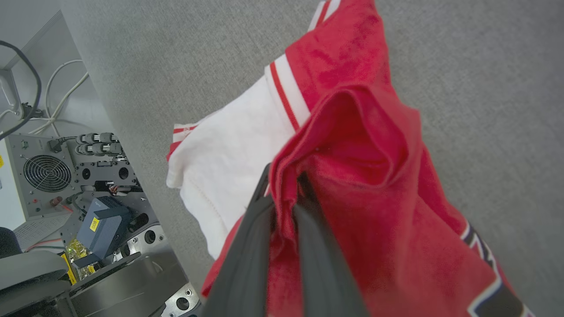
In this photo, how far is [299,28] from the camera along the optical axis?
6.15 inches

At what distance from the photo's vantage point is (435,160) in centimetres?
13.1

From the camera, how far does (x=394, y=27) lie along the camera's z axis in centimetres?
14.2

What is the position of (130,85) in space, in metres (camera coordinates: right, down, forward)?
(-0.146, -0.067, 0.205)

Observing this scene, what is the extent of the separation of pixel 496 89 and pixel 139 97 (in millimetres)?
279

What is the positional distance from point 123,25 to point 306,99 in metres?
0.21

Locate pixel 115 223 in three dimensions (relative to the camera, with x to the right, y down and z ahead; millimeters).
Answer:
(-337, 141, 426)

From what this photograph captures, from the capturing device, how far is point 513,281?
0.12m

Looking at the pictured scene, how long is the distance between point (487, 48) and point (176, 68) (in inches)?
9.04

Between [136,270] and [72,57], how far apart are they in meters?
0.79

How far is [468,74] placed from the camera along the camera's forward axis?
131 millimetres

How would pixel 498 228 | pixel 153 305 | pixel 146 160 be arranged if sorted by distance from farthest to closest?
pixel 153 305 > pixel 146 160 > pixel 498 228

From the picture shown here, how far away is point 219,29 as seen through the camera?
0.566ft

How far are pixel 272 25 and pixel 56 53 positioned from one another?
975 mm

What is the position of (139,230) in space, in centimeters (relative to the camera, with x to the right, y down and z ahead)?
(-29.9, 16.2, 44.4)

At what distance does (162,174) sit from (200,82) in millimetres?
89

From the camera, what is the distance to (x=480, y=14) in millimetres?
132

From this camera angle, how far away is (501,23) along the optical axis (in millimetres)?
129

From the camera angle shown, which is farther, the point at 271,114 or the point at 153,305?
the point at 153,305

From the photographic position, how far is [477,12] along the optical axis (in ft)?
0.43

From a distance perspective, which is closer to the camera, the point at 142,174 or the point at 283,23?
the point at 283,23

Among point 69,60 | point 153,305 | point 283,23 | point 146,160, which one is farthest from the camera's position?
point 69,60

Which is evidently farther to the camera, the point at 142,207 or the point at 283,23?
the point at 142,207
